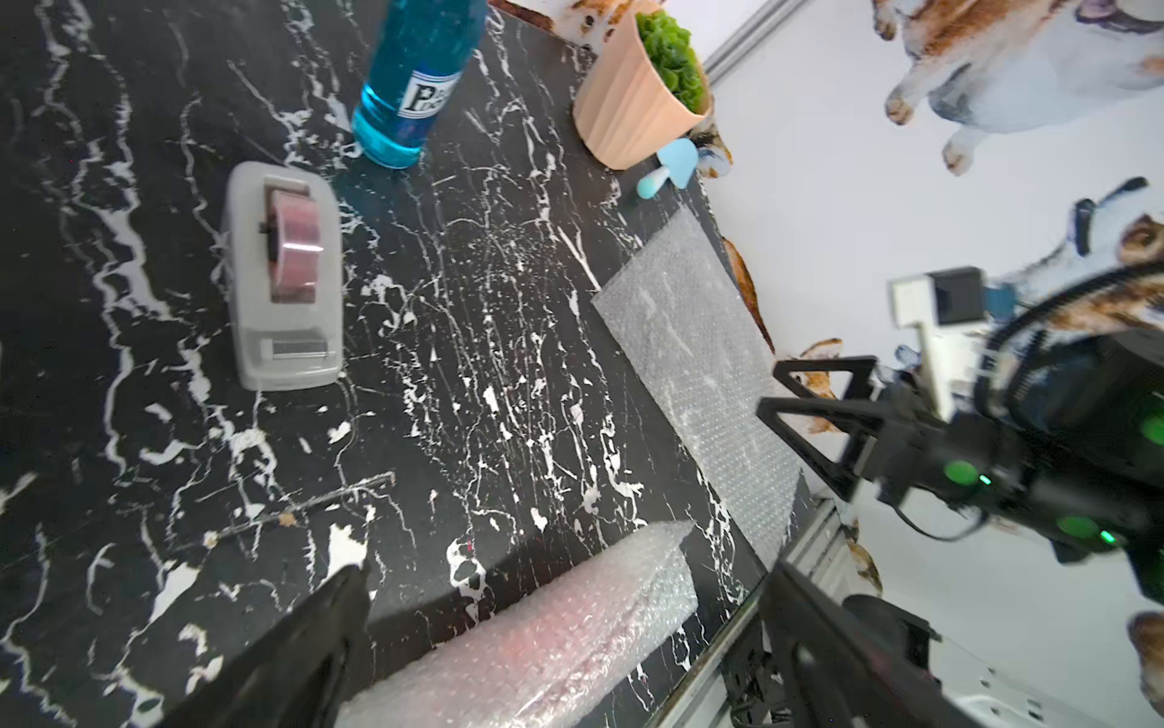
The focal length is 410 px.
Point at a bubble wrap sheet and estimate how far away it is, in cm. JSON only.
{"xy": [673, 309], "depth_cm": 53.7}
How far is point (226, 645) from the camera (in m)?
0.206
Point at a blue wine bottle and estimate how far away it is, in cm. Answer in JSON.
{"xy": [434, 31], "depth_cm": 24.0}
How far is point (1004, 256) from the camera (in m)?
0.521
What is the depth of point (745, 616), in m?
0.468
